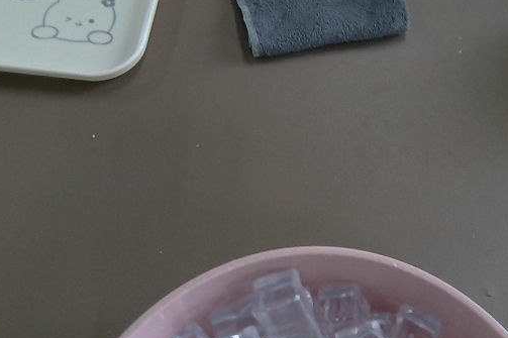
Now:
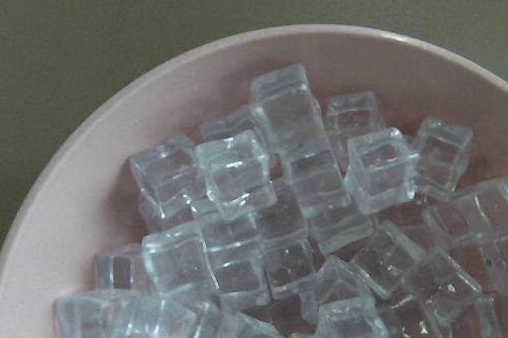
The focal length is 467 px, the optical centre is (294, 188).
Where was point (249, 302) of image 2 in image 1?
out of view
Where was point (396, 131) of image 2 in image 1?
[376, 322]
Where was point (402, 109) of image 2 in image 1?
[381, 295]
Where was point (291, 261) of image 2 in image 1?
out of view
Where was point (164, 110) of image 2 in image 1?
[180, 313]
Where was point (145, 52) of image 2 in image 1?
[159, 214]
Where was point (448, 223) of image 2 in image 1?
out of view
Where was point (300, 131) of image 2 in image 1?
[295, 326]
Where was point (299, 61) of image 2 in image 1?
[293, 266]
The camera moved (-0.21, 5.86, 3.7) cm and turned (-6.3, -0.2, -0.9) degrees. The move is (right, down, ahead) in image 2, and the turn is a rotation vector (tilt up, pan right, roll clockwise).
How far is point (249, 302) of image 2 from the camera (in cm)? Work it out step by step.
In image 1: out of view, so can't triangulate
Depth ≈ 18.9 cm
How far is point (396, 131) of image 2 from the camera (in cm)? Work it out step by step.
In image 1: (376, 322)
Lens distortion: small
Without the rotation = (376, 322) rotated by (6.3, 0.2, 0.9) degrees = (374, 269)
Shift in y = 269 − 131 = 138 px
Pixels from centre = 269 − 188 = 81 px
Depth = (focal length × move down − pixels from centre × move ahead) / shift = (467 × 5.86 − 81 × 3.7) / 138 = (2736.62 − 299.7) / 138 = 2436.92 / 138 = 17.7 cm
